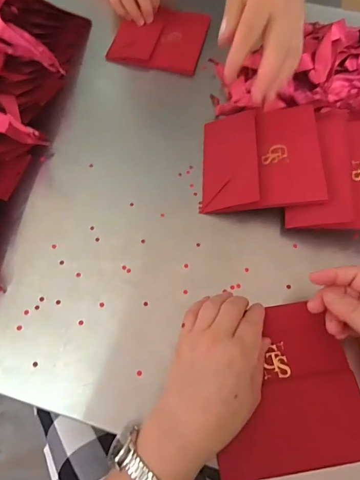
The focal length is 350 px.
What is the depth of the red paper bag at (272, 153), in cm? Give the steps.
Edges: (203, 160), (322, 160)
Real span ≈ 14.6 cm
Span in pixels = 322 − 203 = 119 px
Distance from the camera = focal length × real span / span in pixels = 350 × 14.6 / 119 = 42.9 cm
